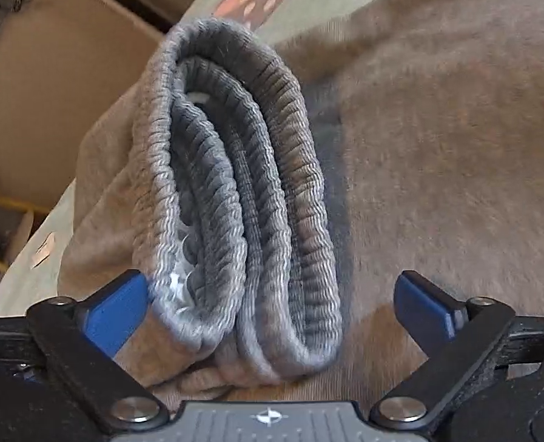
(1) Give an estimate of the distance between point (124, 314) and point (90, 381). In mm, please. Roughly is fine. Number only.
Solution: 42
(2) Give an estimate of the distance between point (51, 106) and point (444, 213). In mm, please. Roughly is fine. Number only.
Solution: 1890
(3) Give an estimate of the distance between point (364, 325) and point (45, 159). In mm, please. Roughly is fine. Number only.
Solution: 1975
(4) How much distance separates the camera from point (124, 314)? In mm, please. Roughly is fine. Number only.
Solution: 106
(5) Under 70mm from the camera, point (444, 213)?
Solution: nope
